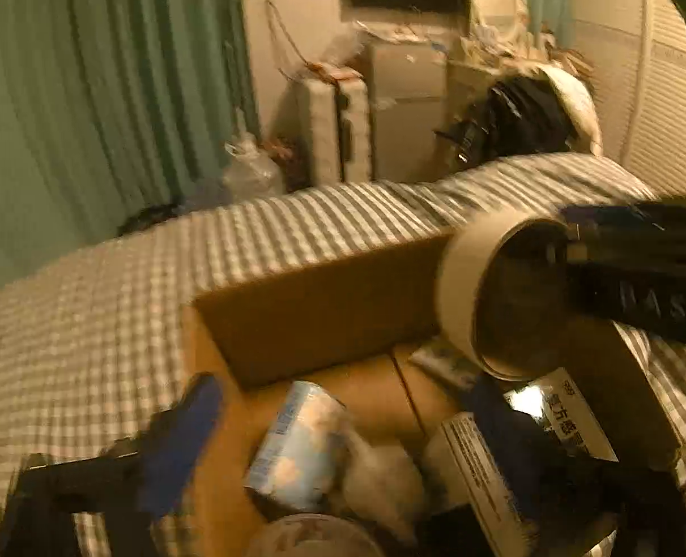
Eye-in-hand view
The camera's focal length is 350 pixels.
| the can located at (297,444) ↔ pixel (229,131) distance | 1.97 meters |
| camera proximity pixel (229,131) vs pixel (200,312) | pixel (200,312) |
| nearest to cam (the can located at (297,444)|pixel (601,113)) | the can located at (297,444) |
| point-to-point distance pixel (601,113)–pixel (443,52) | 1.33 meters |
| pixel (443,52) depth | 1.44 meters |
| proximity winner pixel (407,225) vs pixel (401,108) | pixel (407,225) |
